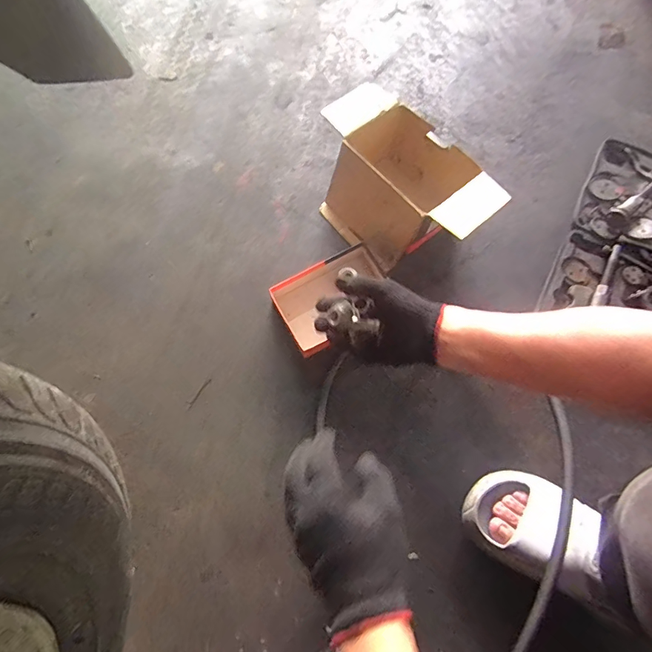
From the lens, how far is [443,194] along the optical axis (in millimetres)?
731

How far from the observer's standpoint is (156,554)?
59.3 centimetres

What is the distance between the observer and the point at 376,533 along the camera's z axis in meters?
0.35

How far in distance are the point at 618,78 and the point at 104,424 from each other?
1.22 meters

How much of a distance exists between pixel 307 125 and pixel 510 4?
600 mm

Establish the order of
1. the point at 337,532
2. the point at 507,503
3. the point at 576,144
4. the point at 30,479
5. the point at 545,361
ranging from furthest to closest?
the point at 576,144
the point at 507,503
the point at 545,361
the point at 337,532
the point at 30,479

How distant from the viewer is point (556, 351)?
41.2cm

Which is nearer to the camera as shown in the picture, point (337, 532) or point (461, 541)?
point (337, 532)

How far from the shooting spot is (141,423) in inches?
25.55

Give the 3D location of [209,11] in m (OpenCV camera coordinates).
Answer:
(-0.275, -0.739, 0.966)

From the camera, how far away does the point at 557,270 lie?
726 mm

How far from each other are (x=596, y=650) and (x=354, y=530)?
54.5 cm

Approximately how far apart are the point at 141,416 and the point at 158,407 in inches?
1.21

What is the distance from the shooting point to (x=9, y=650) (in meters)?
0.27

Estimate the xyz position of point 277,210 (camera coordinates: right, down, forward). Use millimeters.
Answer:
(-92, -218, 778)

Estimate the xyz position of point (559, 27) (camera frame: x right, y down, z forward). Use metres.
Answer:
(0.533, -0.683, 0.978)

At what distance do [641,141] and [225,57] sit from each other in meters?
0.86

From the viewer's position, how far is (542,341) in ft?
1.36

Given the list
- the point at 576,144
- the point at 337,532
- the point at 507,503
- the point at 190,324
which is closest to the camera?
the point at 337,532

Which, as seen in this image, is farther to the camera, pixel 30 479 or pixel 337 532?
pixel 337 532

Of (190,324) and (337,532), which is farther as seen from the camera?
(190,324)

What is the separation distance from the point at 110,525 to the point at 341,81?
2.942ft

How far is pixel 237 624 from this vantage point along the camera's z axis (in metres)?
0.57
